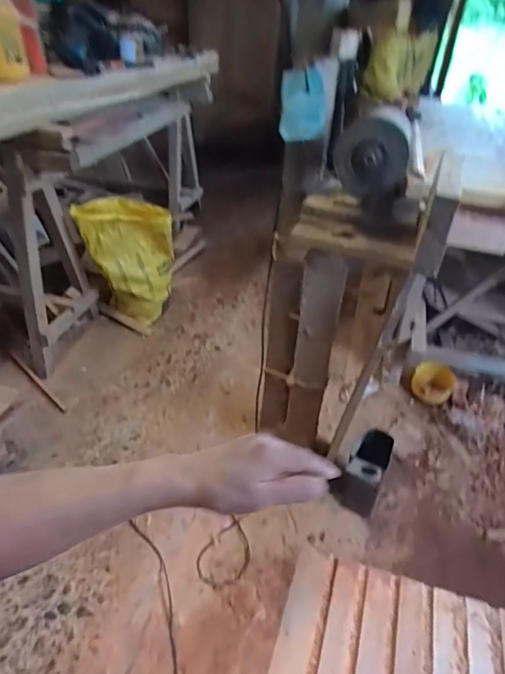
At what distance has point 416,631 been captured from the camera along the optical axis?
0.432 metres

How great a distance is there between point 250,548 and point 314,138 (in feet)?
3.987

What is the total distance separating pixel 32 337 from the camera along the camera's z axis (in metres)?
1.733

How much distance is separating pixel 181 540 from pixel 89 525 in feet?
3.529

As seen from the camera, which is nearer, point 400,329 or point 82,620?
point 82,620

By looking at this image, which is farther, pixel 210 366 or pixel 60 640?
pixel 210 366

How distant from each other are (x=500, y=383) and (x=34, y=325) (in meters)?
1.988

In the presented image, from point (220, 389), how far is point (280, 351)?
0.433m

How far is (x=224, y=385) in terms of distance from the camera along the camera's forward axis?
183.9 centimetres

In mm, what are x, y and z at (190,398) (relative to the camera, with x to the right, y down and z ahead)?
(-246, 244, 1801)

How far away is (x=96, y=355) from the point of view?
1.904 metres

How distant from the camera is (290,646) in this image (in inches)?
16.44

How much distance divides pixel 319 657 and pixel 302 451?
18.3cm

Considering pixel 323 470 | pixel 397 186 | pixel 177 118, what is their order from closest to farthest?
pixel 323 470
pixel 397 186
pixel 177 118

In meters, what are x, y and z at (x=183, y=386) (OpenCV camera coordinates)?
(-0.281, 0.203, 1.848)

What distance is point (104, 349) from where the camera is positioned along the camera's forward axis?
6.346 ft

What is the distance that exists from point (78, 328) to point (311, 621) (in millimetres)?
1758

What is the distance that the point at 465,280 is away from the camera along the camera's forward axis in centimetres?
222.7

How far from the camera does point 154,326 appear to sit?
6.795ft

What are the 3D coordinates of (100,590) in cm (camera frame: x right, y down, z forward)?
(-39.2, 65.5, 117.0)

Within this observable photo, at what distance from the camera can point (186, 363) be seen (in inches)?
73.89

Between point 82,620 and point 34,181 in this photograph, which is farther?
point 34,181

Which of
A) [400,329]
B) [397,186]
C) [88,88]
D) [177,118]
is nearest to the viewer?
[397,186]
